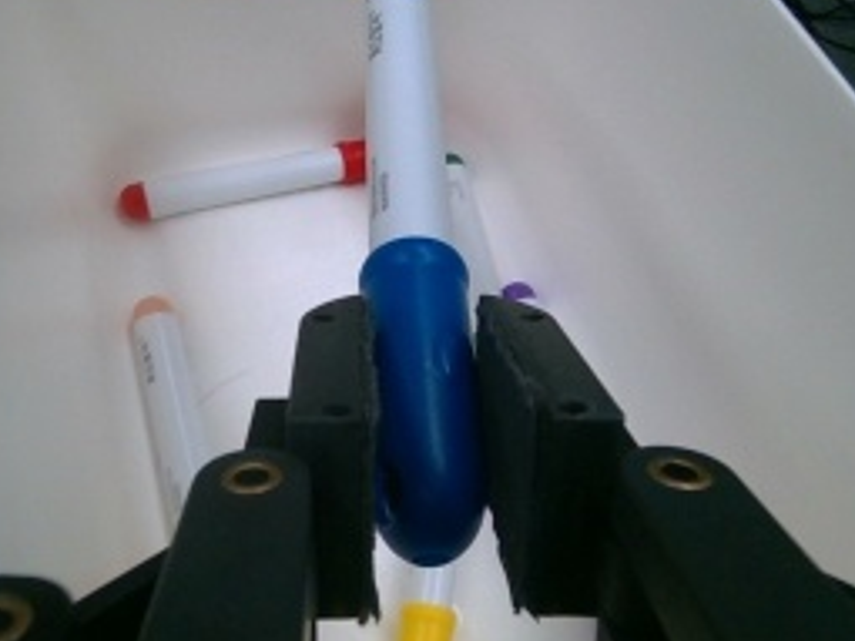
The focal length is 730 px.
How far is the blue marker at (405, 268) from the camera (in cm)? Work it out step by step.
True size ~ 1.8 cm
Edges: (362, 272), (463, 265)
Apparent size = sqrt((463 - 362)**2 + (272 - 265)**2) = 101 px
Depth = focal length * true size / apparent size = 730 * 1.8 / 101 = 13.0 cm
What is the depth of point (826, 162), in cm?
16.7
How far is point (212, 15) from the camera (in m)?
0.245
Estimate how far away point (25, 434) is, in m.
0.121
